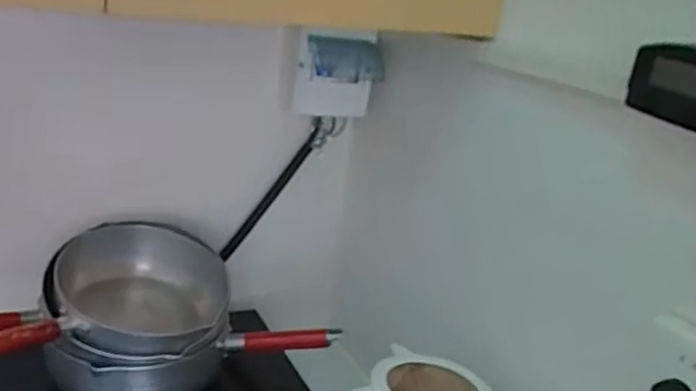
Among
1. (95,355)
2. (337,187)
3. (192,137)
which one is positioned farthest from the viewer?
(337,187)

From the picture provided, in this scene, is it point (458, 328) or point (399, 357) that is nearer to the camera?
point (399, 357)

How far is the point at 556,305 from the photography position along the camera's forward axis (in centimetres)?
113.0

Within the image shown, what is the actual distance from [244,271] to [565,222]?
0.54m

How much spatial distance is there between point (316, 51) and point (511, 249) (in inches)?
19.03

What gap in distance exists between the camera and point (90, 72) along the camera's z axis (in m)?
0.76

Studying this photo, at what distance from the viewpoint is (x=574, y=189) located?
3.376ft

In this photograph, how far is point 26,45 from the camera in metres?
0.68

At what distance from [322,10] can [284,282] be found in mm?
584

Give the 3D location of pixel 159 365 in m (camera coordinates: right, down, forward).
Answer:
(-0.231, 0.209, 0.795)

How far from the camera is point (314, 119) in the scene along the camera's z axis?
3.435 feet

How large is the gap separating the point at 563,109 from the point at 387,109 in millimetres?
261

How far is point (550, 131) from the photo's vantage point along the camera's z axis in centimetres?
98.4

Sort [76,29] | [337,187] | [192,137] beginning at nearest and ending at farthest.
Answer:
[76,29]
[192,137]
[337,187]

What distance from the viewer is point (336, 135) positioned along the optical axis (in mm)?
1080

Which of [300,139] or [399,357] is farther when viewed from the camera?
[300,139]

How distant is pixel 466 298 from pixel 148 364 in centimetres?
61.1

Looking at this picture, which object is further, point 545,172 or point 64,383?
point 545,172

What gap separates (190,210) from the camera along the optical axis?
114.1cm

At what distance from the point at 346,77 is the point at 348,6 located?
30.1 cm

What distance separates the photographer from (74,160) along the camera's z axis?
3.165 feet

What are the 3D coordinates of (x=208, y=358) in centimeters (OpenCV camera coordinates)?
(-18.0, 21.1, 83.8)

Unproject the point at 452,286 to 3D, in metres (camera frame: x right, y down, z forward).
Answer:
(0.187, 0.164, 1.199)
